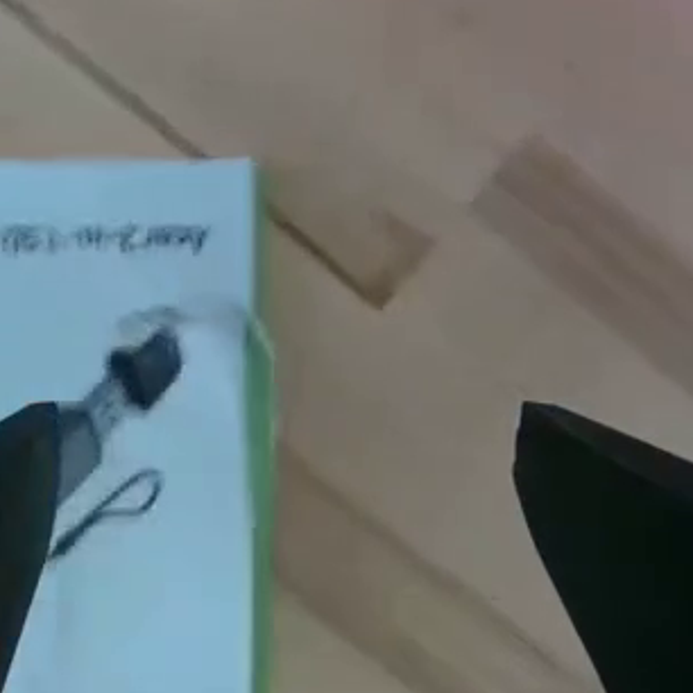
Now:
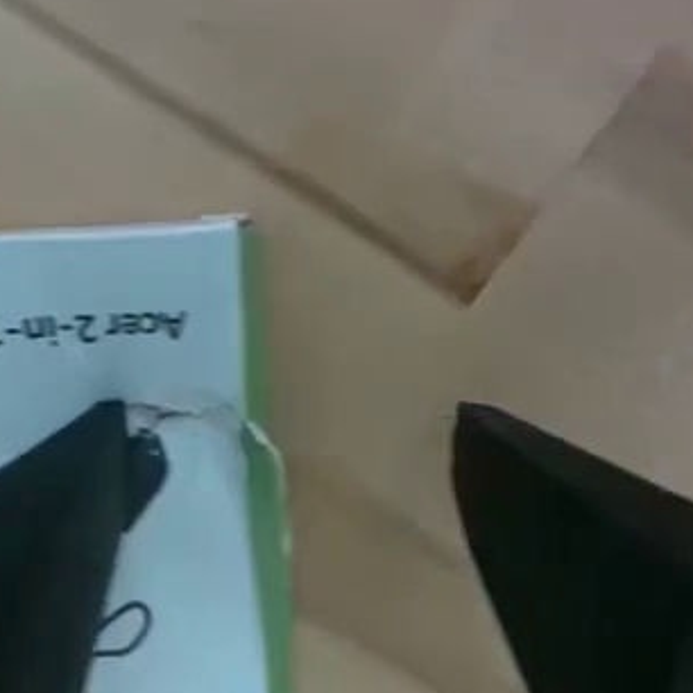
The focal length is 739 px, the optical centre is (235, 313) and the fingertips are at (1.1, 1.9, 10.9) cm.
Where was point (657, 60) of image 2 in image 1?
[528, 138]
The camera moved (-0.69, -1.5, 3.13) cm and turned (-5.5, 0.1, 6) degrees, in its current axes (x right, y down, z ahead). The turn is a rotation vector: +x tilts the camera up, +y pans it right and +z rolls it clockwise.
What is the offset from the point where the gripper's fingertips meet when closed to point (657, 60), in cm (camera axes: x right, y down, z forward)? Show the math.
Match in image 1: (528, 138)
Lens distortion: small
Corrected for the turn = (528, 138) rotated by (5.5, -0.1, -6) degrees = (511, 30)
Parallax in x = 511 - 657 = -146 px
Pixels from centre = 511 - 235 = 276 px
Depth = (focal length · move right - pixels from centre · move ahead) / parallax = (739 · (-0.69) - 276 · 3.13) / (-146) = (-509.91 - 863.88) / (-146) = -1373.79 / (-146) = 9.4 cm
Right of the camera = (x - centre x) · depth / focal length = (657 - 235) · 9.4 / 739 = 5.4 cm
Down from the camera = (y - centre y) · depth / focal length = (60 - 313) · 9.4 / 739 = -3.2 cm
Offset = (right, down, depth) - fingertips = (5.4, -3.2, 9.4) - (1.1, 1.9, 10.9) = (4.3, -5.1, -1.5) cm
Between the fingers? no
